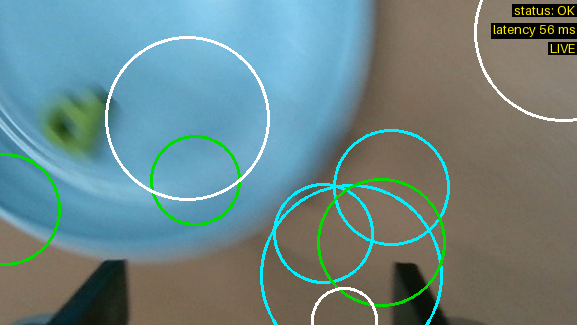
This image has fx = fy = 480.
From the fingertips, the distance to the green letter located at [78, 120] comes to ten centimetres.
